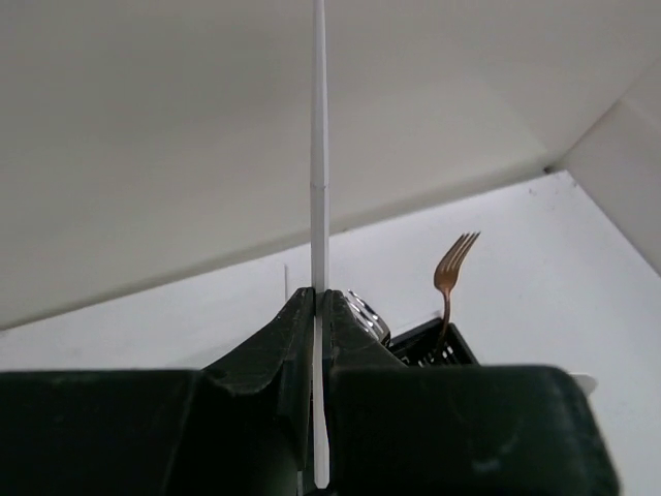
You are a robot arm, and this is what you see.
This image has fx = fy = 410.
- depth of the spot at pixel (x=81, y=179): 29 cm
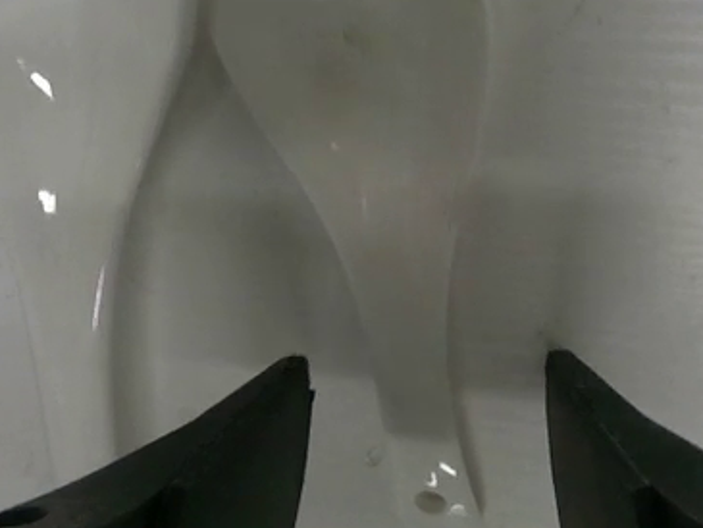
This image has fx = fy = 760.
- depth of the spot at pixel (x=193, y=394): 17 cm
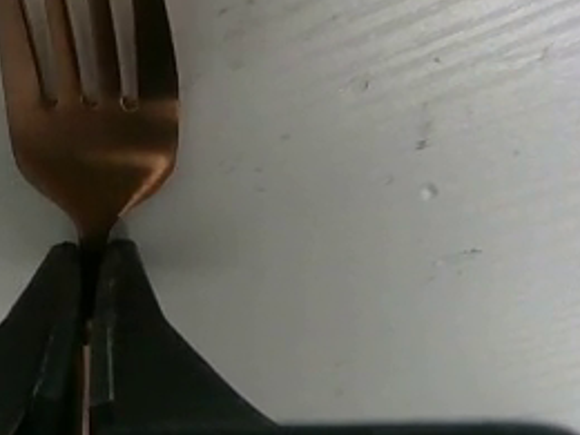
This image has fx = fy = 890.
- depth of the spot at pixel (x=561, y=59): 13 cm
